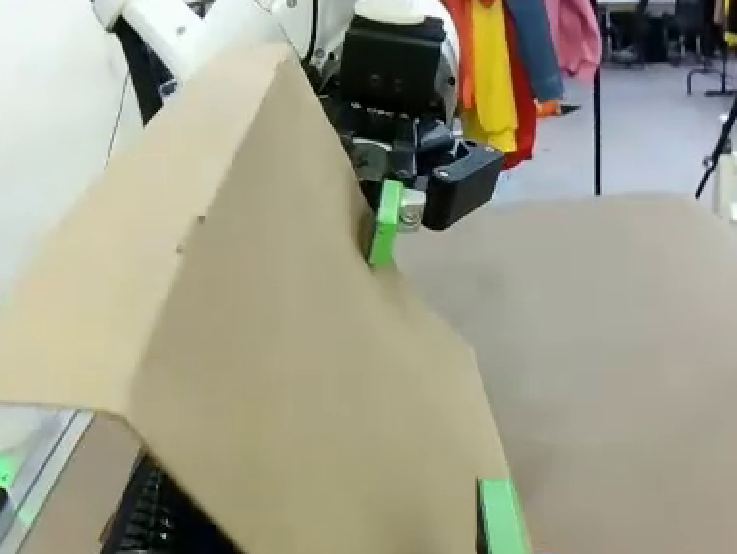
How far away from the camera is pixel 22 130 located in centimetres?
154.1

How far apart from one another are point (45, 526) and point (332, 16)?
1.223 feet

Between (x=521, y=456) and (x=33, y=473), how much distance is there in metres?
0.544

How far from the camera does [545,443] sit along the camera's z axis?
1.384 feet

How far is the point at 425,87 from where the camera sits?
0.360 m

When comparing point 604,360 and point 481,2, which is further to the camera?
point 481,2

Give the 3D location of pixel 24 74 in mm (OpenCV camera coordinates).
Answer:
(-832, -495, 1509)

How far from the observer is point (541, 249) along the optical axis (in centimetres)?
67.9

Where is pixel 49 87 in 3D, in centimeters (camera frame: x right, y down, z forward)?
(-77.9, -46.6, 155.1)

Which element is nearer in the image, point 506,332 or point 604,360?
point 604,360

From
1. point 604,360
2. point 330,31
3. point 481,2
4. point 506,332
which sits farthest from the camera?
point 481,2

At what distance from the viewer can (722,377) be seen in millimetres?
449

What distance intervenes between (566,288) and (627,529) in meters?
0.288

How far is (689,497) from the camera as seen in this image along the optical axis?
35.6 centimetres

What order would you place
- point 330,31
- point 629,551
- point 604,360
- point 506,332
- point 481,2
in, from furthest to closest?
point 481,2, point 506,332, point 604,360, point 330,31, point 629,551

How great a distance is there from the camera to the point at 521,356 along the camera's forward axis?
51.6 centimetres

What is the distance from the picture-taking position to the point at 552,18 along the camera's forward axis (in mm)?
1708

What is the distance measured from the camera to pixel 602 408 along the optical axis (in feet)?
1.456

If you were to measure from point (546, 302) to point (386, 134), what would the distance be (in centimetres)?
28.3

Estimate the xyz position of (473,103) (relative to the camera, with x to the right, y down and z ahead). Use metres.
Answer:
(0.255, -0.431, 1.687)

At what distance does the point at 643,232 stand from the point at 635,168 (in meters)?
2.908

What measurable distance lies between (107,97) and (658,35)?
5183 mm
